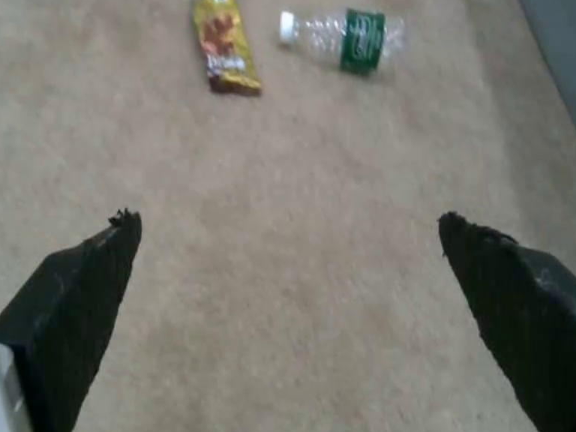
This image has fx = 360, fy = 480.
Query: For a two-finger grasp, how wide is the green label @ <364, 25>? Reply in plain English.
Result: The span of the green label @ <364, 25> from edge to edge is 5.1 cm.
